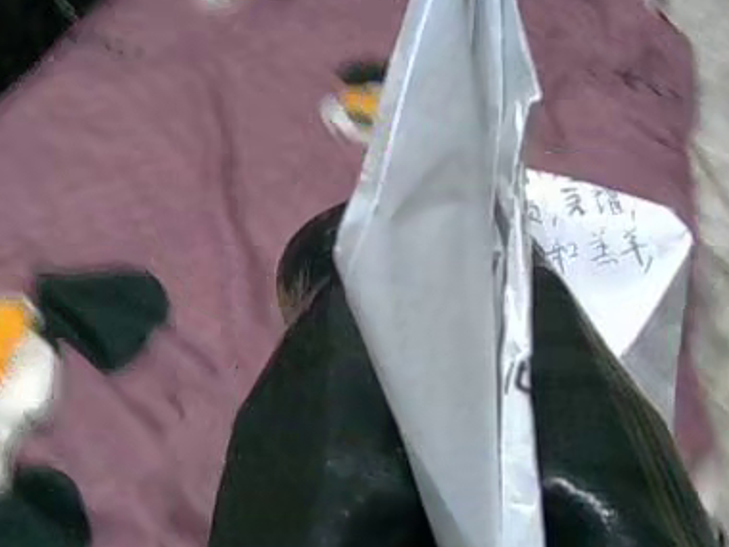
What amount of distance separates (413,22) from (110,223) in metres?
0.534

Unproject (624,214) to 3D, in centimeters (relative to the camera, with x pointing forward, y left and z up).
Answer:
(11.5, -3.8, 0.9)

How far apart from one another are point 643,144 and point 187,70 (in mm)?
412

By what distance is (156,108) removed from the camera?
0.671 m

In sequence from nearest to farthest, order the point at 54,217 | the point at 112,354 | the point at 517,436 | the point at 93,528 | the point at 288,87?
1. the point at 517,436
2. the point at 93,528
3. the point at 112,354
4. the point at 54,217
5. the point at 288,87

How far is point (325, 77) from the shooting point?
699 millimetres

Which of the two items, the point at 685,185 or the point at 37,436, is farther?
the point at 685,185

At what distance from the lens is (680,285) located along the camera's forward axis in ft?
0.374

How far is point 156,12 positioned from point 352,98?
282 millimetres

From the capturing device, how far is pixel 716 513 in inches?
16.29

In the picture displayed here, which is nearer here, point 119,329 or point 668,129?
point 119,329

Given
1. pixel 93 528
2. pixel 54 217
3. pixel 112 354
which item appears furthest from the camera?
pixel 54 217

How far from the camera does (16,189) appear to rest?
0.596 metres

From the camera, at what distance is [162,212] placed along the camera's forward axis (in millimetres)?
568

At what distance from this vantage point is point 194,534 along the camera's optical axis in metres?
0.364

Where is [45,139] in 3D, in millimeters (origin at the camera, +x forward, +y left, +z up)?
(647, 269, 113)

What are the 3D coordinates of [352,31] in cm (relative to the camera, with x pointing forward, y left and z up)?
(75.4, 1.2, 23.9)

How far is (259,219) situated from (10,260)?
17.2 cm

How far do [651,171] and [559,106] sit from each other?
0.102 m

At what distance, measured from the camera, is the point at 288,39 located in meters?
0.751

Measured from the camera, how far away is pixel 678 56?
2.339 feet

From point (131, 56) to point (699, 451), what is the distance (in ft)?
1.981

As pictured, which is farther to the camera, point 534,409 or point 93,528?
point 93,528
